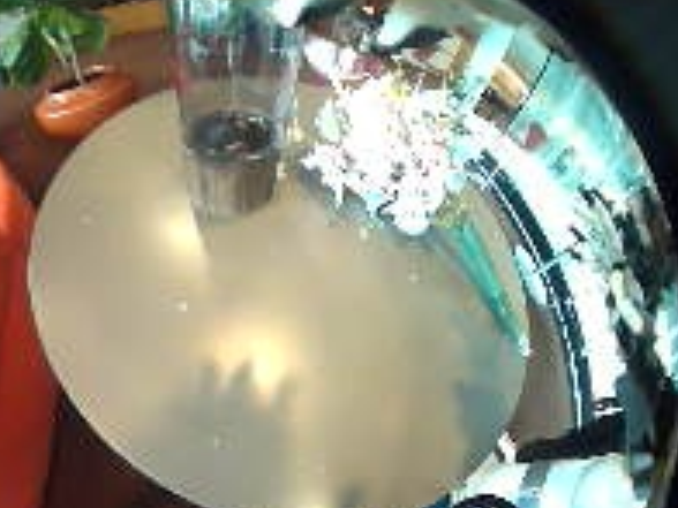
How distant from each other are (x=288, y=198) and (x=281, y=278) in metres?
0.136

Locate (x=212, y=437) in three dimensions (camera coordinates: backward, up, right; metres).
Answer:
(-0.177, -0.167, -0.107)

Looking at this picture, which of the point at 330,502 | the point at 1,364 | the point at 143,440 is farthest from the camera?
the point at 1,364

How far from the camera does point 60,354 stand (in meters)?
0.148

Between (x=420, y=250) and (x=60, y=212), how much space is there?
54.1 cm

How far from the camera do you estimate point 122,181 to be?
0.308m

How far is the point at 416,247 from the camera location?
44.2cm

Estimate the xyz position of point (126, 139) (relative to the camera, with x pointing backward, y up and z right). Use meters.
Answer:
(-0.366, 0.241, -0.333)

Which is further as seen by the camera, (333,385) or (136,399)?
(333,385)

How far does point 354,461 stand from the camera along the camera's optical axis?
224 mm

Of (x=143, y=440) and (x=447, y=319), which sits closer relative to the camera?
(x=143, y=440)

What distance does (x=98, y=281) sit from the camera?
212mm

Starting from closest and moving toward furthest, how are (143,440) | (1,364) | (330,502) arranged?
(143,440) < (330,502) < (1,364)

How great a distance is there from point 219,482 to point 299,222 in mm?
330

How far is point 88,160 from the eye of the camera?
313 millimetres

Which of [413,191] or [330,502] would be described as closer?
[330,502]

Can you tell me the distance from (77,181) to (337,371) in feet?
1.539

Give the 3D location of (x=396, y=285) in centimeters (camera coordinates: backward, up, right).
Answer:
(-37.6, -3.9, 7.8)

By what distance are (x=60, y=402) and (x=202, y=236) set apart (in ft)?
3.336

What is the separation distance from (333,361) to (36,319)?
0.358 metres

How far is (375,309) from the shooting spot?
33.9cm

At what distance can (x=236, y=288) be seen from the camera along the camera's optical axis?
277 mm

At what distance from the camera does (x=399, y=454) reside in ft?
0.822
